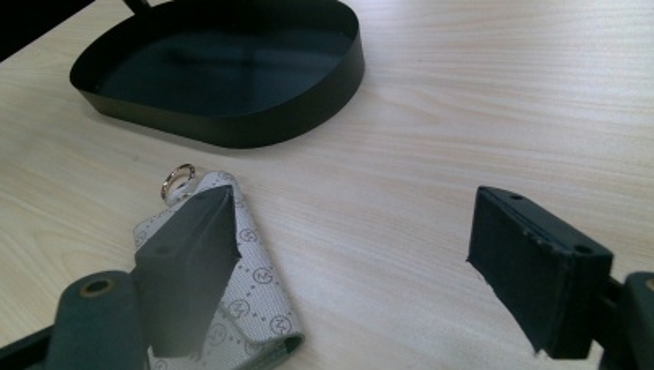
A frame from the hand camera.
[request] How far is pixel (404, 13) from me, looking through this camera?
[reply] The depth is 30.5 cm.
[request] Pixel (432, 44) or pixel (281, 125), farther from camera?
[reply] That's pixel (432, 44).
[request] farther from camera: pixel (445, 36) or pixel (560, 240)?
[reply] The farther one is pixel (445, 36).
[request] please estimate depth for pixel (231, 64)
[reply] Pixel (231, 64) sits about 31.7 cm away.
